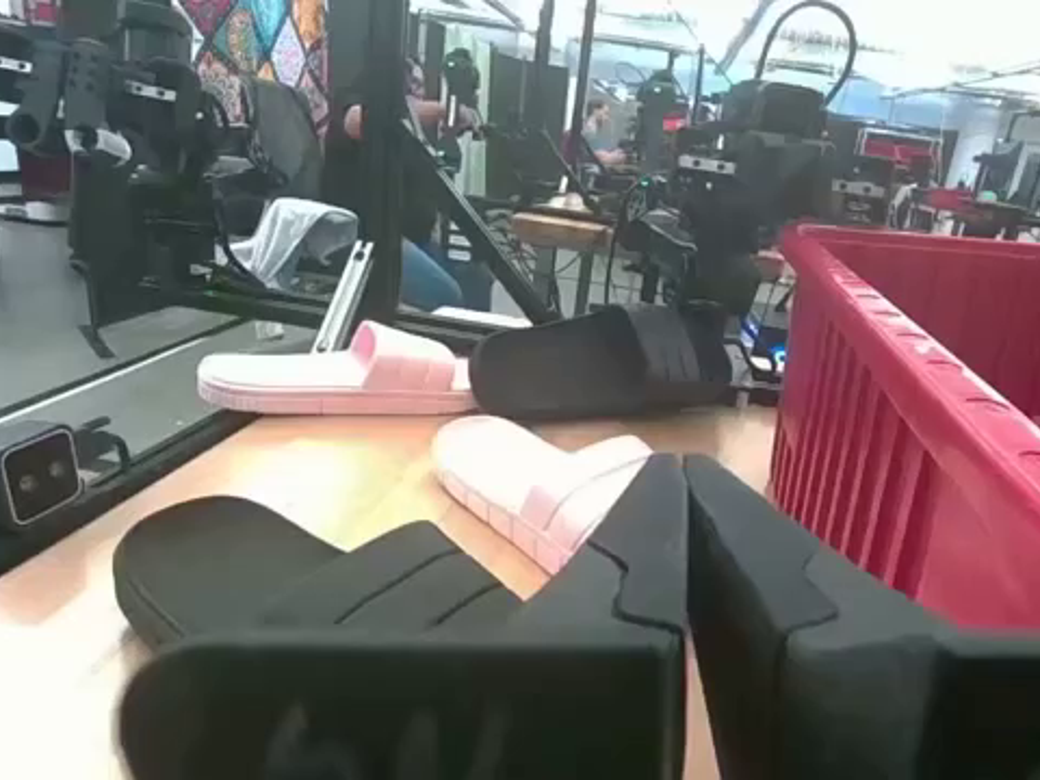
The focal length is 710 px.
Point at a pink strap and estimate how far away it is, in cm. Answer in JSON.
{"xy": [410, 365], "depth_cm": 60.4}
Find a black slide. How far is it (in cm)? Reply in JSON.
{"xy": [618, 360], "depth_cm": 64.8}
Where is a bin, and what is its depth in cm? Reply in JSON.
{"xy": [1036, 456], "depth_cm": 13.7}
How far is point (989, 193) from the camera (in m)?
4.917
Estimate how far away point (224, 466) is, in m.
0.486
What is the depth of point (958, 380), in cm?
18.3
